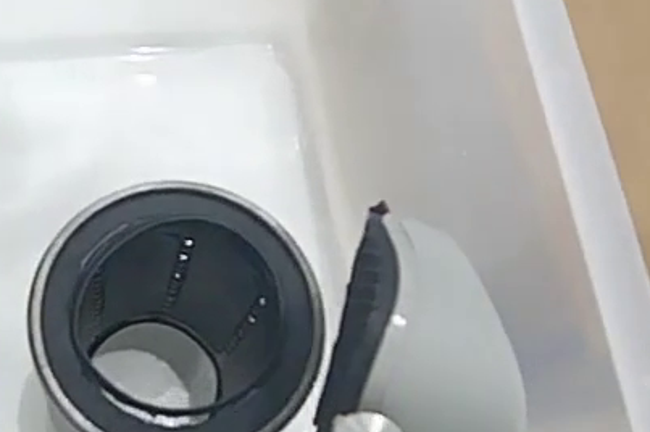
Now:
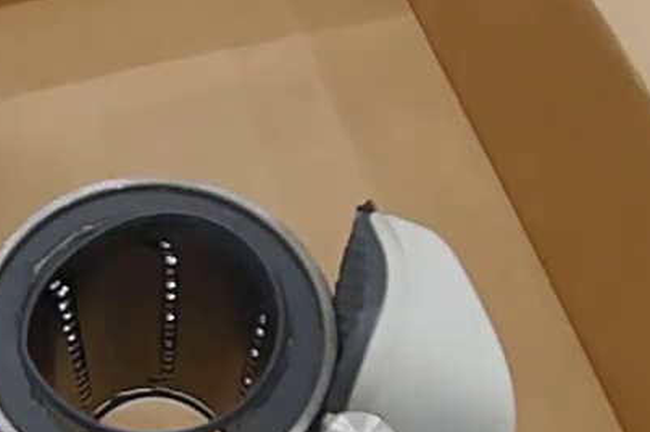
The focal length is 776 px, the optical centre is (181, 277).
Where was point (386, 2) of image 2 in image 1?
out of view
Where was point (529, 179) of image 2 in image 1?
out of view
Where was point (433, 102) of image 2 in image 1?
out of view
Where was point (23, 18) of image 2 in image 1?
out of view
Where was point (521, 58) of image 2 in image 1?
out of view
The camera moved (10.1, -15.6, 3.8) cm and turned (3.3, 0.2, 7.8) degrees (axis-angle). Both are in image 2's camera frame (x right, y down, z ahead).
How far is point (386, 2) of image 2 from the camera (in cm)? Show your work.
Match in image 1: out of view, so can't triangulate
Depth by eye ≈ 28.4 cm
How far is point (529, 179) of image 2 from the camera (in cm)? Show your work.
Match in image 1: out of view, so can't triangulate
Depth by eye ≈ 24.4 cm
